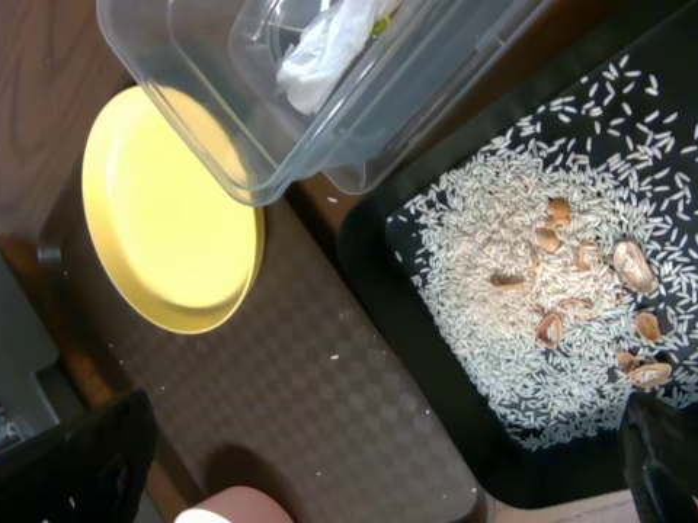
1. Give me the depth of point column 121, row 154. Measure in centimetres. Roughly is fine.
I'd say 38 centimetres.
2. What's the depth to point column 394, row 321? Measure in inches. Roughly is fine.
It's roughly 11 inches from the lens.
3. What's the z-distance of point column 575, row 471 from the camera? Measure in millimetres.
It's about 247 millimetres away.
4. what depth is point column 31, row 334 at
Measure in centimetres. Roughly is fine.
52 centimetres or so.
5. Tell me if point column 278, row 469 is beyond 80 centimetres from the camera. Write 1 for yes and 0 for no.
0
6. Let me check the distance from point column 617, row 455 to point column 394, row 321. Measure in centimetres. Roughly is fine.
Roughly 14 centimetres.
